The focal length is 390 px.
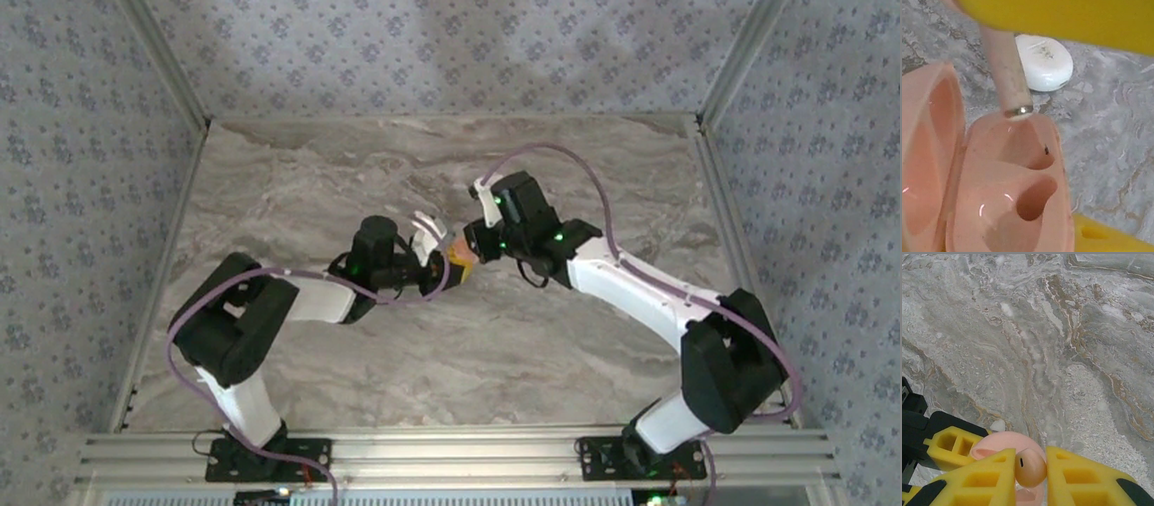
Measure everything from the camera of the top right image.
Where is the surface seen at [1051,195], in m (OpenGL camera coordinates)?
(0.004, -0.013, -0.074)

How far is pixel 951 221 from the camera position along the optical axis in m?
0.064

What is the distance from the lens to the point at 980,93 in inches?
10.09

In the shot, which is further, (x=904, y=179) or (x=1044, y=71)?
(x=1044, y=71)

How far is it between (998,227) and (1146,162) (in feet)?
0.702

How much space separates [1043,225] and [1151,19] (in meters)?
0.037

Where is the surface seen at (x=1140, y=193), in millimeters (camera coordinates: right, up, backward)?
(68, -41, -246)

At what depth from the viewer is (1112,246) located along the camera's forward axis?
75mm

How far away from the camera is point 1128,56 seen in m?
0.336

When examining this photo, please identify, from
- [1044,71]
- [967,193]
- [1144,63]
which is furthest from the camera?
[1144,63]

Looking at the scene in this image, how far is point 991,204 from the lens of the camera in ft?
0.227

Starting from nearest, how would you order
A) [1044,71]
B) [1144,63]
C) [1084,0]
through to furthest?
1. [1084,0]
2. [1044,71]
3. [1144,63]

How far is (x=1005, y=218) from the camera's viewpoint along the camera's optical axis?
6.9 cm

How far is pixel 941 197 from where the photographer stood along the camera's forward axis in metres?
0.068

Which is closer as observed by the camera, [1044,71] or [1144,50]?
[1144,50]

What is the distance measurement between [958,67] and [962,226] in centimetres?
21.3

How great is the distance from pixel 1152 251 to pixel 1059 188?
0.020 meters

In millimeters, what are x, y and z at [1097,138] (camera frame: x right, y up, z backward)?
(45, -8, -264)

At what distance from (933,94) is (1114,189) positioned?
187mm

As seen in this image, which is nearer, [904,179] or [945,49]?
[904,179]

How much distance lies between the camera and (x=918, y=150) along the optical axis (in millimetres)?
64

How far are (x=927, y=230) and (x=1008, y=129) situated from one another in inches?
1.26

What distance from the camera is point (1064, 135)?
25.6 centimetres
